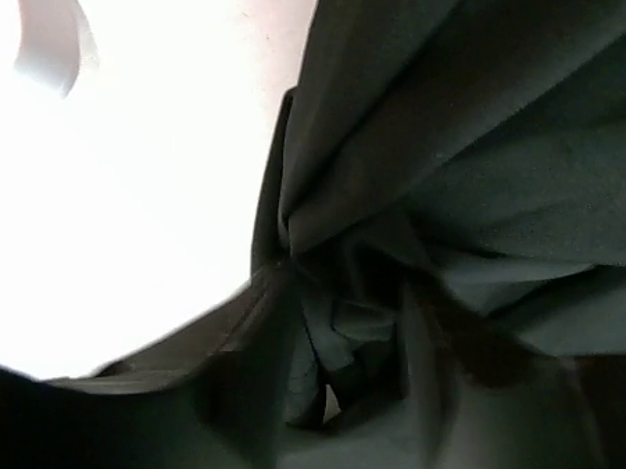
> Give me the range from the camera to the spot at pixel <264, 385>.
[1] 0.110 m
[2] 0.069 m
[1] 0.110 m
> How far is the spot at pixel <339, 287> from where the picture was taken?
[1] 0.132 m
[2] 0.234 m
[1] 0.132 m
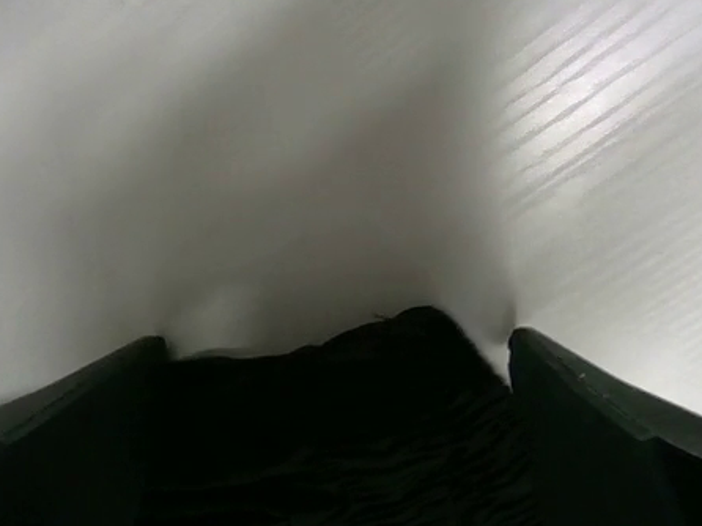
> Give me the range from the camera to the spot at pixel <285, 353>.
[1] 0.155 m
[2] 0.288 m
[1] 0.155 m
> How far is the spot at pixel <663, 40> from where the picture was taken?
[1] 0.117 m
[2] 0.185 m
[1] 0.117 m
